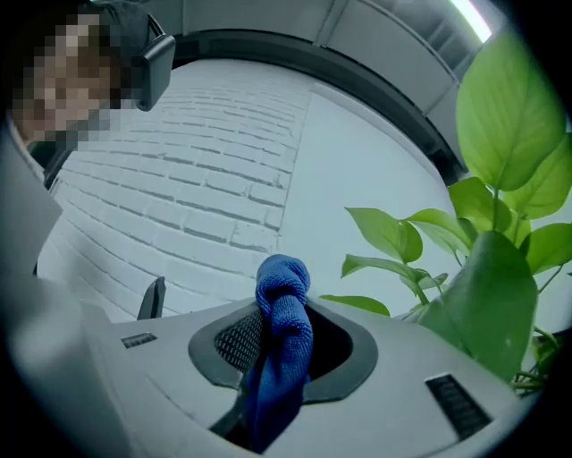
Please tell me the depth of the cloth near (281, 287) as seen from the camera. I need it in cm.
8.5 centimeters
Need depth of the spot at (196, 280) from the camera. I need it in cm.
27.0 centimeters
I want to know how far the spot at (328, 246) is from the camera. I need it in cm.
38.5 centimeters
